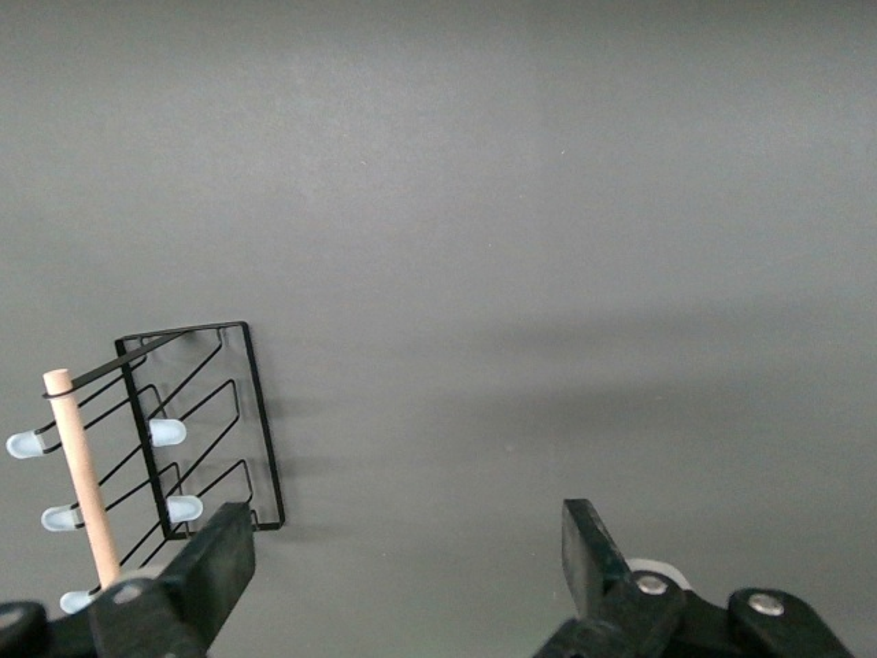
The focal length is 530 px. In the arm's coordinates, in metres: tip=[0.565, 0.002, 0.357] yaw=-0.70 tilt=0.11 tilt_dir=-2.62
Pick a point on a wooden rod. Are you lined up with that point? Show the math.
Wooden rod: pixel (65, 407)
Going straight down, the gripper lands at: (446, 327)
Gap right in the image: about -0.229 m
Gap up in the image: about -0.008 m
Image right, in the arm's axes = (cos(yaw), sin(yaw)) = (cos(-0.70), sin(-0.70)) = (0.765, -0.644)
Image up, in the arm's axes = (-sin(yaw), cos(yaw)) = (0.644, 0.765)
Move = gap right * image right + gap up * image up = -0.229 * (0.765, -0.644) + (-0.008) * (0.644, 0.765) = (-0.180, 0.141) m
Goal = tip + move = (0.565, 0.002) + (-0.180, 0.141) = (0.385, 0.143) m
Distance to move = sqrt((-0.180)^2 + 0.141^2) = 0.229 m
Lined up (within 0.02 m)? 0.229 >= 0.02, so no
